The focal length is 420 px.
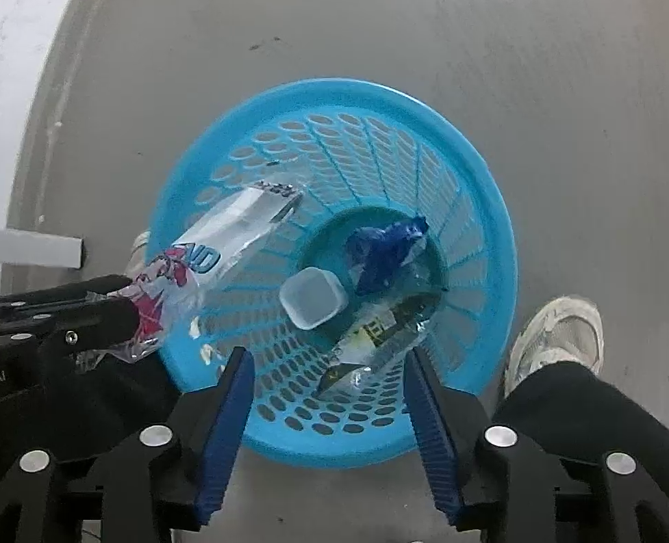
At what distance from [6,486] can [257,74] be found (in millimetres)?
619

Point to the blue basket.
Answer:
[331,426]

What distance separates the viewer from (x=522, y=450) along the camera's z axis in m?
0.072

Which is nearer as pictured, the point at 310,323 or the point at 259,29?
the point at 310,323

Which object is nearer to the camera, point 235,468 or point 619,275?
point 619,275

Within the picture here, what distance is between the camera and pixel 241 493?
541 millimetres

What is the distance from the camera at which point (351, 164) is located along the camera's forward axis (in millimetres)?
401

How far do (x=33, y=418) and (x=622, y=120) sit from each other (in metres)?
0.726

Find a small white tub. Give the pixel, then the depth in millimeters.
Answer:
(311, 296), 480 millimeters

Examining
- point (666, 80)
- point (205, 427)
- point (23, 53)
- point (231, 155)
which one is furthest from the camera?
point (23, 53)

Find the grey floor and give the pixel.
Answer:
(604, 96)

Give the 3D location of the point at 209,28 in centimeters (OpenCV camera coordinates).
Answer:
(-20.9, -40.7, 60.1)

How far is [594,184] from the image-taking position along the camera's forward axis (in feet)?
1.485

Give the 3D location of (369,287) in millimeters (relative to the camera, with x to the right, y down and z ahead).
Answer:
(39, 18, 474)

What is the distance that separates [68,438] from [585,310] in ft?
1.710

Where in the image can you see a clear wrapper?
(379, 342)

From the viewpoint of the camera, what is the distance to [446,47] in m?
0.506

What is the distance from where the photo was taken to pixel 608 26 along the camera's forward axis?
0.445m

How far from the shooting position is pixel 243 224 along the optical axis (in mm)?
231

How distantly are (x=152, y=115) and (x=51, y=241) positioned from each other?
0.264 metres

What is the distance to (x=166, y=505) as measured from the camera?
0.213 feet
